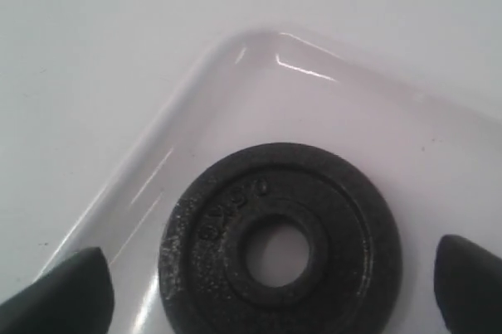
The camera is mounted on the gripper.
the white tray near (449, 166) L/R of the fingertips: right
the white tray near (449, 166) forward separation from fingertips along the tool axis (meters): 0.059
